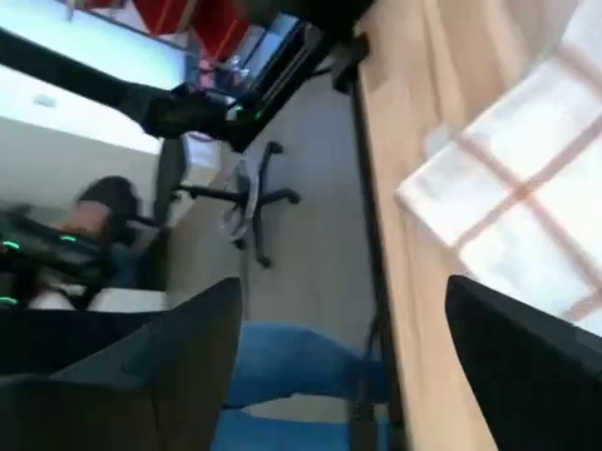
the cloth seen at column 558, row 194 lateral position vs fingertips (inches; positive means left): -4.9
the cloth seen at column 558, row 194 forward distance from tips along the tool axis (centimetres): 11.6
